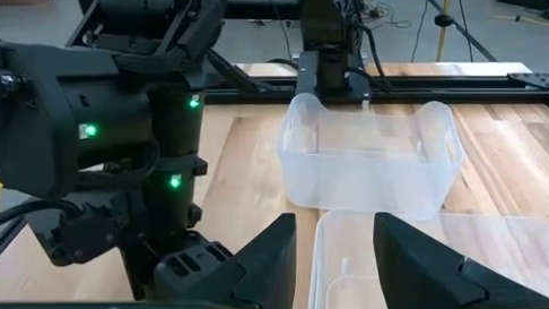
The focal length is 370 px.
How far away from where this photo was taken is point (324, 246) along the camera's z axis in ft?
1.26

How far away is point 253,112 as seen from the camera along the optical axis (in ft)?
2.08

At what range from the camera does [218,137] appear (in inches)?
22.61

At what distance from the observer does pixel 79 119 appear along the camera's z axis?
0.605 feet

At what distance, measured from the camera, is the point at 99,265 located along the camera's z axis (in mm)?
385

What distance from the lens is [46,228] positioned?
0.23 meters

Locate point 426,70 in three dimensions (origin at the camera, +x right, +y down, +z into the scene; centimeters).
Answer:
(31.0, -17.0, 72.3)

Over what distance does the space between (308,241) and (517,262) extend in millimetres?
216

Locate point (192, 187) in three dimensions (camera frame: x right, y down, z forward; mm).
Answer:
(-63, 26, 290)

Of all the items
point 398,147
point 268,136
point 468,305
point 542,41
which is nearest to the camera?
point 468,305

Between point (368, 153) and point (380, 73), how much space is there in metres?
0.21

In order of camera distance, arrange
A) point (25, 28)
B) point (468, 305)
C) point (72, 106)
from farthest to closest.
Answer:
point (25, 28) > point (72, 106) > point (468, 305)

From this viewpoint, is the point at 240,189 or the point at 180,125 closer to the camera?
the point at 180,125

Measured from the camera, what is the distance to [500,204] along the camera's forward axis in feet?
1.37

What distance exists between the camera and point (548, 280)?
12.99 inches

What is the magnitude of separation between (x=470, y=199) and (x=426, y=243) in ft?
1.33

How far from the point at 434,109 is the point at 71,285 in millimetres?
457

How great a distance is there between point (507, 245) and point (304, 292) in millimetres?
225

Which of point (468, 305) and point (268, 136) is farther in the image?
point (268, 136)

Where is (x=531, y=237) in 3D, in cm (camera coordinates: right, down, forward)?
(28.1, 9.0, 37.4)

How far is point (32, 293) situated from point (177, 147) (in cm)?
23.5

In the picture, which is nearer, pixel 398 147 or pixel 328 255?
pixel 328 255

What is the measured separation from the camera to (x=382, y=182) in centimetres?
39.8
